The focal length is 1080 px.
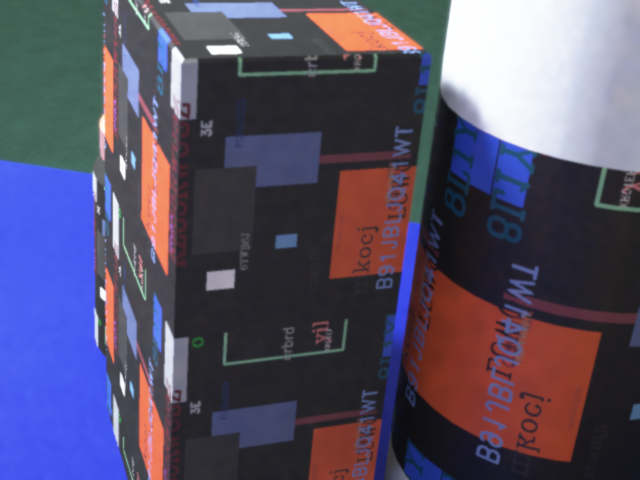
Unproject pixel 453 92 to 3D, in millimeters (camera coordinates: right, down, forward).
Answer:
(34, -38, 276)

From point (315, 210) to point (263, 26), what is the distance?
0.157 feet

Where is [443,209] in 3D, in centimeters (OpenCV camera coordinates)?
(3.3, -0.8, 28.6)

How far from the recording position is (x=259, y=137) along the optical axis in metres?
0.257

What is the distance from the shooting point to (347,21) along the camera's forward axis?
0.281 m

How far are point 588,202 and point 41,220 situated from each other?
1.139ft

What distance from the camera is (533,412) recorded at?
11.18 inches

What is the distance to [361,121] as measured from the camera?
265mm

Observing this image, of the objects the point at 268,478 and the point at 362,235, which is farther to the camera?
the point at 268,478

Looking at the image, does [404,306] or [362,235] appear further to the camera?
[404,306]

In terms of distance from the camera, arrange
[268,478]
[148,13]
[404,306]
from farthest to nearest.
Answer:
1. [404,306]
2. [268,478]
3. [148,13]

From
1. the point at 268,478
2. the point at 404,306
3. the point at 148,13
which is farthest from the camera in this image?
the point at 404,306

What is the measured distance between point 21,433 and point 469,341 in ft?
0.606

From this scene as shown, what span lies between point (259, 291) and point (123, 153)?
0.246 ft

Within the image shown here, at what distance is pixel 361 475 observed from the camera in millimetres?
320

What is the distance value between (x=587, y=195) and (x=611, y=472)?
8.4cm

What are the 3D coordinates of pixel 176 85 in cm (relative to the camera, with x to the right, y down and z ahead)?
(-3.3, -3.6, 24.8)

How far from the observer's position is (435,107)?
2500 mm

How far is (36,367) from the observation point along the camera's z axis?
1.399 feet

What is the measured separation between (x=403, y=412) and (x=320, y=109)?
4.23 inches

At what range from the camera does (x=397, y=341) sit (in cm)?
46.6

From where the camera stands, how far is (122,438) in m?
0.374

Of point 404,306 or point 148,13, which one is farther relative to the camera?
point 404,306
